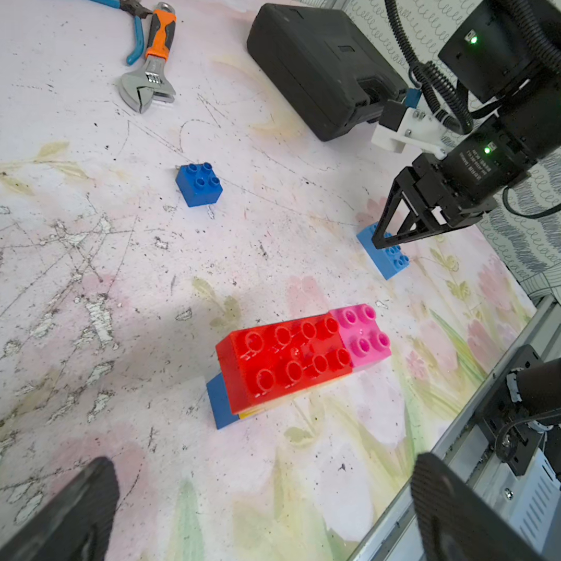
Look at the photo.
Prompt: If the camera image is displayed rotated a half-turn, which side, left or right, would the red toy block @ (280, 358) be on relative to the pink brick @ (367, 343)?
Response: right

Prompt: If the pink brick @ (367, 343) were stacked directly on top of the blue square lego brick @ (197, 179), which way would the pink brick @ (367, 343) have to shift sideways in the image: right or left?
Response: left

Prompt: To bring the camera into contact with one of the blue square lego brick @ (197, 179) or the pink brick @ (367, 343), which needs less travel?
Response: the pink brick

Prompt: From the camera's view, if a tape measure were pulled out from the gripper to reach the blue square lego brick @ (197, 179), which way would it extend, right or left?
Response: left

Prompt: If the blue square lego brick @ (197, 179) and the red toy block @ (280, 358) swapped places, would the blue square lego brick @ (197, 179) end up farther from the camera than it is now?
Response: no

